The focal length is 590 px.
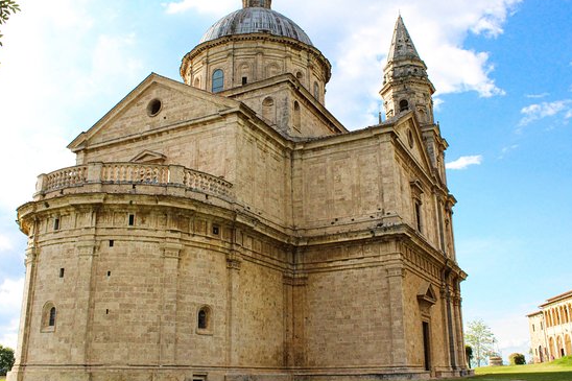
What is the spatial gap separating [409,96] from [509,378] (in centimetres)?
1797

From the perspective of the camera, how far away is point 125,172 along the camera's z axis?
21175mm

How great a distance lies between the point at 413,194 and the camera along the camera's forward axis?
29.8 metres

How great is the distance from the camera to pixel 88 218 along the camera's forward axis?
20.5 m

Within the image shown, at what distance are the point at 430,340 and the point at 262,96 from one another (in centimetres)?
1438

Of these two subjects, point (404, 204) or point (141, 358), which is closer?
point (141, 358)

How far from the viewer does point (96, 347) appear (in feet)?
63.0

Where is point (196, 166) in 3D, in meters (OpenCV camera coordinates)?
(-3.79, -1.02, 25.18)

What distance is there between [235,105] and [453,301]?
18250 mm

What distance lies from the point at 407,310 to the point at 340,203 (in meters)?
5.47

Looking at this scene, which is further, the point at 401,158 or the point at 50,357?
the point at 401,158

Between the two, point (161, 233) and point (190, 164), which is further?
point (190, 164)

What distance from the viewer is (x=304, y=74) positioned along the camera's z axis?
1375 inches

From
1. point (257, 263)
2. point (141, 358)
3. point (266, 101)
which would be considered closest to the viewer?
point (141, 358)

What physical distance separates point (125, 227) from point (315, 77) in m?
18.9

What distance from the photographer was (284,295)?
85.5 ft

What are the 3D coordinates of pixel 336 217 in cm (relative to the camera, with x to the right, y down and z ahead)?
(227, 121, 2650)

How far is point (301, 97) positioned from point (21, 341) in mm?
16844

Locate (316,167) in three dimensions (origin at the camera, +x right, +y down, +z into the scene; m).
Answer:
(1.44, -1.08, 27.63)

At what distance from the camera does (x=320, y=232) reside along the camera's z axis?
26.6 m

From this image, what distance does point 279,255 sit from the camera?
25966 mm

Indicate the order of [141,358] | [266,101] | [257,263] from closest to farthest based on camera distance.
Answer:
1. [141,358]
2. [257,263]
3. [266,101]

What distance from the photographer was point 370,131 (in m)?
26.6
